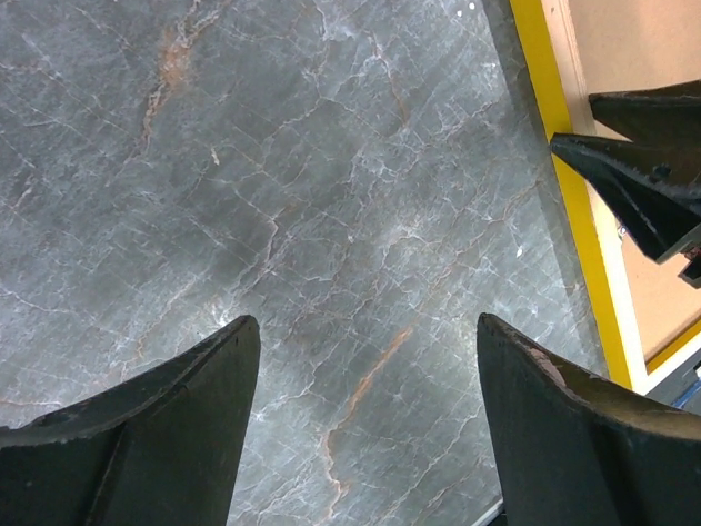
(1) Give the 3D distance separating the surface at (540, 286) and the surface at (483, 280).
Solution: ~44 mm.
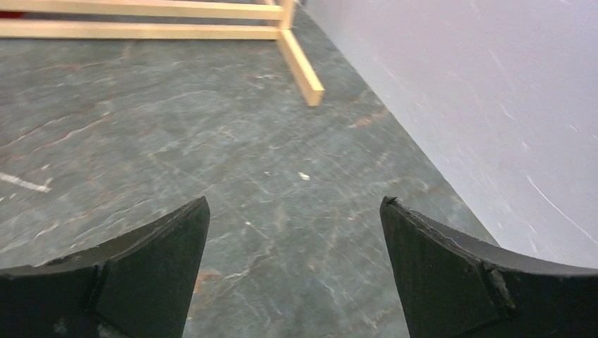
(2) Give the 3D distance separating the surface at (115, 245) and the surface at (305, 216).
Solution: ~182 mm.
